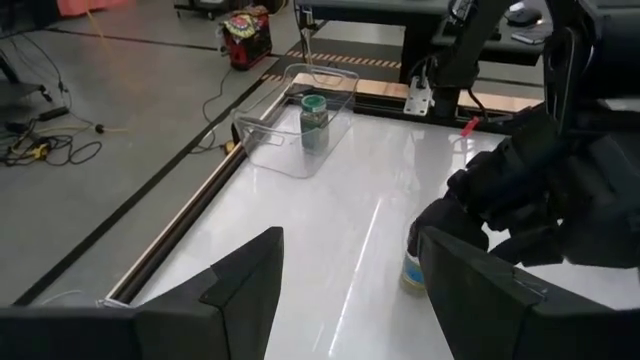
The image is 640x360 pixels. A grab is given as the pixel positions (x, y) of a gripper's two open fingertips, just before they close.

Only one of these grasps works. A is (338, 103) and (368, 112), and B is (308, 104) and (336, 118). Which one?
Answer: B

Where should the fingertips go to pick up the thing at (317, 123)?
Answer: [[297, 115], [329, 111]]

